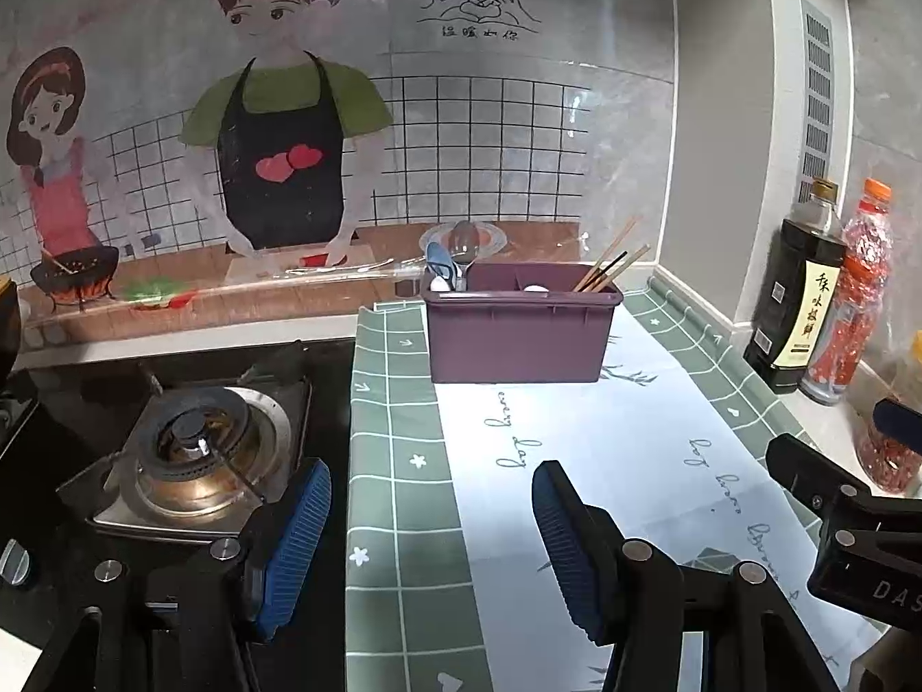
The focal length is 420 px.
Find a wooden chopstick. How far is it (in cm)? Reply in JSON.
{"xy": [593, 272], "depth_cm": 42.6}
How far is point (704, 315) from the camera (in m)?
0.47
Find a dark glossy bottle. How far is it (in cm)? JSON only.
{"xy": [768, 352], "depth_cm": 38.4}
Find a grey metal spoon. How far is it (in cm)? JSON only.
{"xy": [463, 241], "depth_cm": 55.1}
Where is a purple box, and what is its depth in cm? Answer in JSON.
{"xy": [494, 331], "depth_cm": 40.1}
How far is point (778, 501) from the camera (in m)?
0.27
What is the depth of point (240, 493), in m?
0.31
